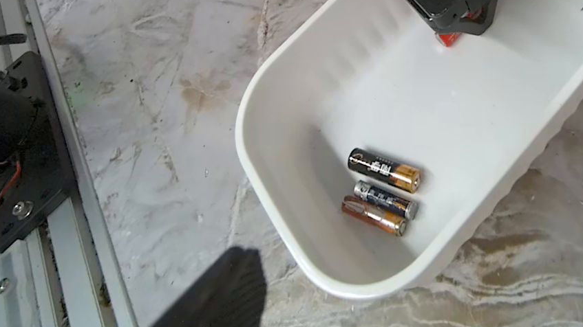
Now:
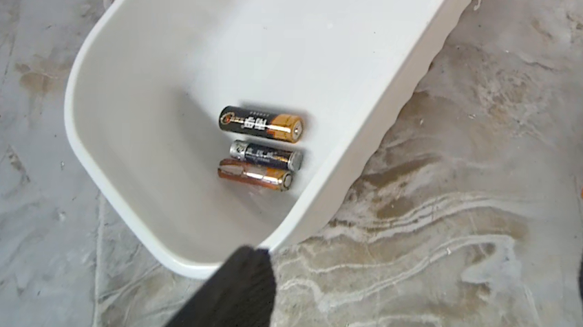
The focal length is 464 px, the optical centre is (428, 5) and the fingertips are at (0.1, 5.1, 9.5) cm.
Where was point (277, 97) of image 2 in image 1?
[399, 149]
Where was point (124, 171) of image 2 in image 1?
[277, 189]
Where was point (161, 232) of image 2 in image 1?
[308, 252]
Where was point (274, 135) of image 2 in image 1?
[395, 183]
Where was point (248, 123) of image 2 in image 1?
[374, 167]
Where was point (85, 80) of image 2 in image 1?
[253, 102]
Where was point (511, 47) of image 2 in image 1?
out of view
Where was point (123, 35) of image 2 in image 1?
[286, 70]
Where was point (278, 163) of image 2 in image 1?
[396, 210]
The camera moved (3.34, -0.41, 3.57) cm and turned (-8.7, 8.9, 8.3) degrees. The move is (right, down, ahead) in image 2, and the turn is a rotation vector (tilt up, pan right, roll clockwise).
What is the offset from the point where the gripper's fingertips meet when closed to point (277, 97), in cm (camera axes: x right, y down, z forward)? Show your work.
Same point in image 1: (399, 149)
Lens distortion: small
With the camera's turn undone = (399, 149) rotated by (8.7, -8.9, -8.3) degrees = (344, 84)
Shift in x = 344 - 277 = 67 px
Pixels from centre = 344 - 428 = -84 px
Depth = (focal length * move right - pixels from centre * move ahead) / shift = (464 * 3.34 - (-84) * 3.57) / 67 = (1549.76 - (-299.88)) / 67 = 1849.64 / 67 = 27.6 cm
Right of the camera ~ -9.0 cm
Down from the camera ~ 5.2 cm
From the fingertips = (right, down, depth) - fingertips = (-9.0, 5.2, 27.6) - (0.1, 5.1, 9.5) = (-9.1, 0.1, 18.1) cm
Between the fingers? no
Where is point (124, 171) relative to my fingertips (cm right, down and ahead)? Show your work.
Same point in image 1: (277, 189)
Lens distortion: small
With the camera's turn undone = (277, 189) rotated by (8.7, -8.9, -8.3) degrees = (227, 145)
Shift in x = 227 - 124 = 103 px
Pixels from centre = 227 - 428 = -201 px
Depth = (focal length * move right - pixels from centre * move ahead) / shift = (464 * 3.34 - (-201) * 3.57) / 103 = (1549.76 - (-717.57)) / 103 = 2267.33 / 103 = 22.0 cm
Right of the camera ~ -14.4 cm
Down from the camera ~ 7.4 cm
From the fingertips = (right, down, depth) - fingertips = (-14.4, 7.4, 22.0) - (0.1, 5.1, 9.5) = (-14.5, 2.3, 12.5) cm
Between the fingers? no
